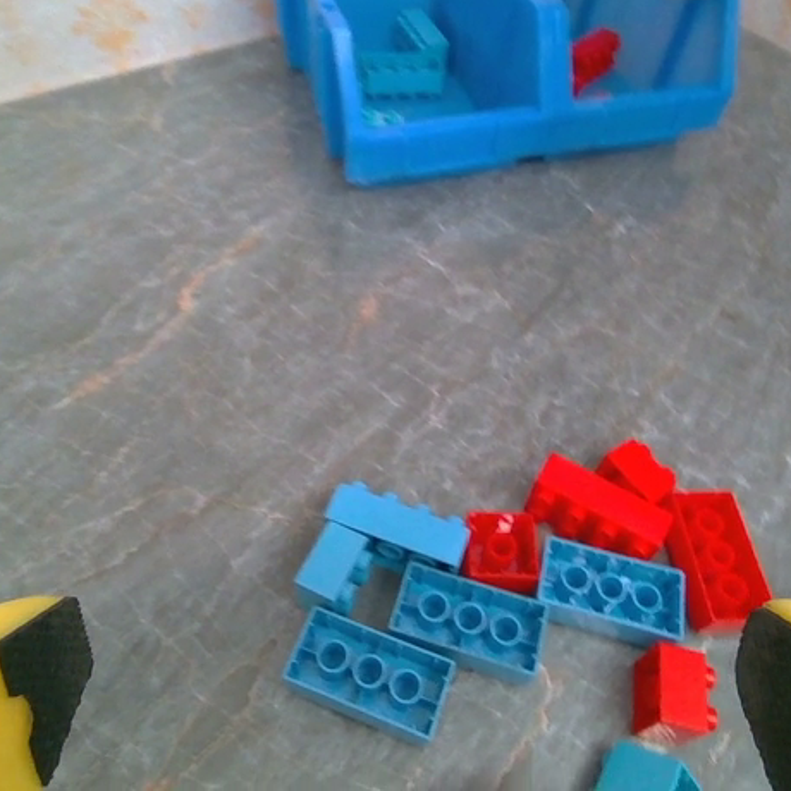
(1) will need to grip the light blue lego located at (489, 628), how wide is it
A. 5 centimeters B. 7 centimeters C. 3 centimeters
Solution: C. 3 centimeters
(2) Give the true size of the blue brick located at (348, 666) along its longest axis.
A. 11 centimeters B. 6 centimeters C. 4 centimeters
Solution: B. 6 centimeters
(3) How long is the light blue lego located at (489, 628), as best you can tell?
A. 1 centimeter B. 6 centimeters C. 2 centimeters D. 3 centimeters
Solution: B. 6 centimeters
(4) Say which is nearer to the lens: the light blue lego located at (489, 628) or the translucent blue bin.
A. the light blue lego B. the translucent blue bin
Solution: A. the light blue lego
